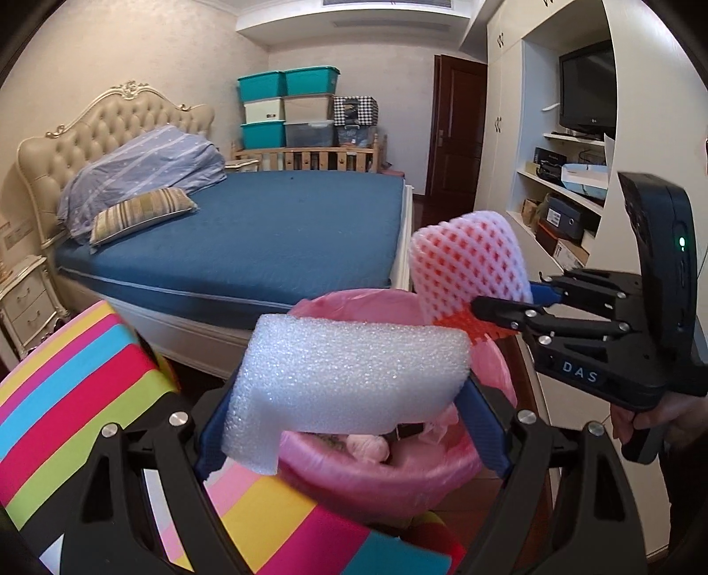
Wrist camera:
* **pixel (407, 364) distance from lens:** 0.091 m
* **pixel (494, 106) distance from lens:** 1.634 m
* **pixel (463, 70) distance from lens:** 2.302 m
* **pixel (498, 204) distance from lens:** 1.693 m
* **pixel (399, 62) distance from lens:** 2.544 m
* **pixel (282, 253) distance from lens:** 0.717 m
